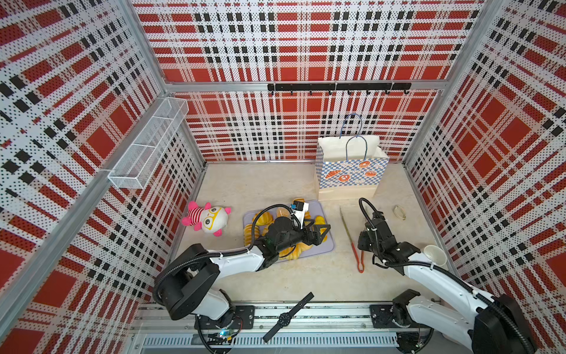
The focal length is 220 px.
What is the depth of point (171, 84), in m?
0.89
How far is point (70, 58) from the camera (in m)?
0.55
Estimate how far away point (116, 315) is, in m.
0.68
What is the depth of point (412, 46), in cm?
81.5
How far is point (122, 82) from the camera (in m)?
0.71
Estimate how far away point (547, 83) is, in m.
0.57
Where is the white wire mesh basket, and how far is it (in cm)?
(134, 170), 69.2 cm
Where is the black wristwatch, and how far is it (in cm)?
(285, 319), 74.1 cm
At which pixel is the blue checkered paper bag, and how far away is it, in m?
(350, 164), 0.888 m
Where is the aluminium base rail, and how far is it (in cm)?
(314, 325), 74.0 cm
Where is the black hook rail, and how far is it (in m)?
(310, 87), 0.899 m
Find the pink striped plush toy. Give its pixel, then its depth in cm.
(209, 218), 91.7 cm
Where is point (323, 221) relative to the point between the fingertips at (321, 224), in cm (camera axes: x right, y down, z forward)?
2.9, 2.1, 17.3
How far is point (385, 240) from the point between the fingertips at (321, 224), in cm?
23.2
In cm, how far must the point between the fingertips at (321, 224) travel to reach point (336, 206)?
24.3
